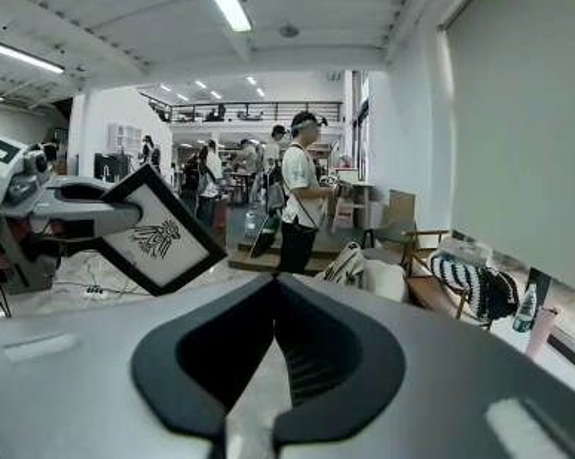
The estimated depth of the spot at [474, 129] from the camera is 50.6in.
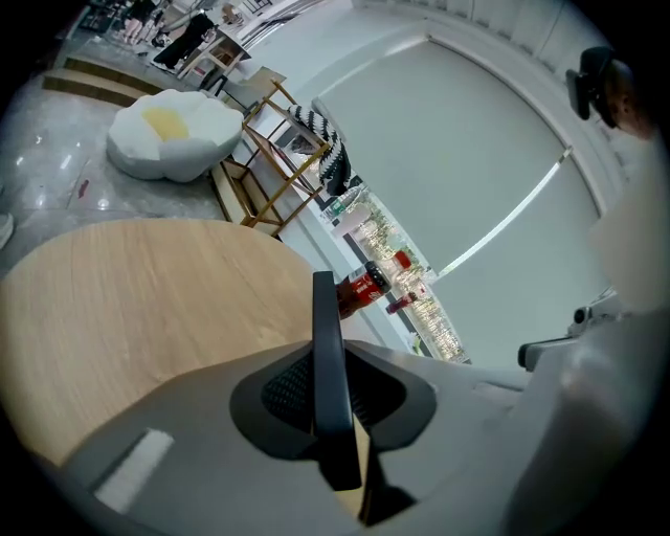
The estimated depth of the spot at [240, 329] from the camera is 5.2in.
